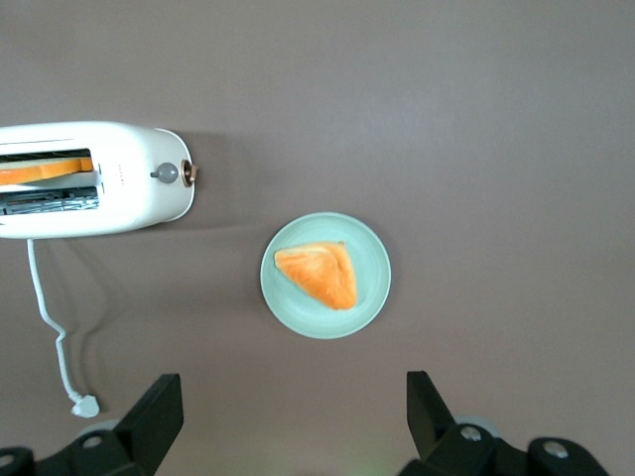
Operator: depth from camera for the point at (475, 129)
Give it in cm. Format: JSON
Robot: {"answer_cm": 56.7}
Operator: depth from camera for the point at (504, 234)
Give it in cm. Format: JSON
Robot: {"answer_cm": 59.4}
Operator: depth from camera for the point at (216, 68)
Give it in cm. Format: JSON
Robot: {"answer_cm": 55.6}
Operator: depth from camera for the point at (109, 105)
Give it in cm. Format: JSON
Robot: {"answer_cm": 56.5}
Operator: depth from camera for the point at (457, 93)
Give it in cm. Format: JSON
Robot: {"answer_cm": 55.9}
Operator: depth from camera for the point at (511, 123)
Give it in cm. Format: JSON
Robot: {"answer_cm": 56.5}
